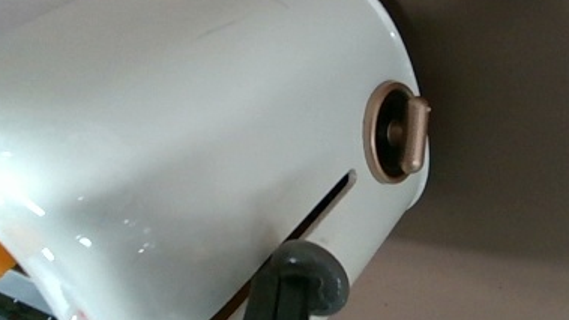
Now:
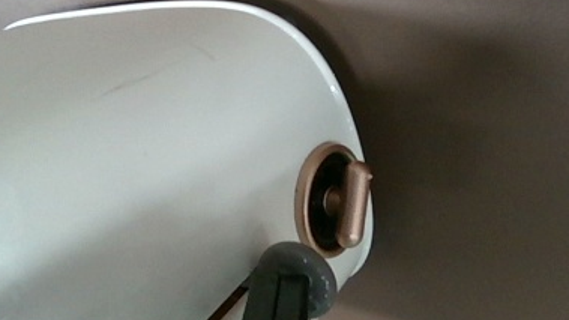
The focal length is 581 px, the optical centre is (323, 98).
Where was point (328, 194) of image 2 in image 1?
[391, 127]
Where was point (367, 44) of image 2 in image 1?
out of view
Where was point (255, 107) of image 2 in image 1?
[332, 47]
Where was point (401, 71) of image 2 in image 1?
[455, 13]
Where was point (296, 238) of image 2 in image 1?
[372, 163]
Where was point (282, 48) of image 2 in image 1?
out of view
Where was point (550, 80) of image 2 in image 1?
out of view
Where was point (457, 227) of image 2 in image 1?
[508, 155]
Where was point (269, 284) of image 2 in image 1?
on the gripper
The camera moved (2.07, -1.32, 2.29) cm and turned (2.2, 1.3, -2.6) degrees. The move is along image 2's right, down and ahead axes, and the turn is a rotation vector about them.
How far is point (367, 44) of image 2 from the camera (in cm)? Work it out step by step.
Same point in image 1: out of view, so can't triangulate
Depth by eye ≈ 21.6 cm
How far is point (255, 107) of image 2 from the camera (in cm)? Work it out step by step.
Same point in image 1: (332, 47)
Lens distortion: small
With the camera's turn undone = (332, 47) rotated by (-2.2, -1.3, 2.6) degrees = (321, 70)
Shift in x = 321 - 255 = 66 px
Pixels from centre = 321 - 323 = -2 px
Depth = (focal length * move right - pixels from centre * move ahead) / shift = (581 * 2.07 - (-2) * 2.29) / 66 = (1202.67 - (-4.58)) / 66 = 1207.25 / 66 = 18.3 cm
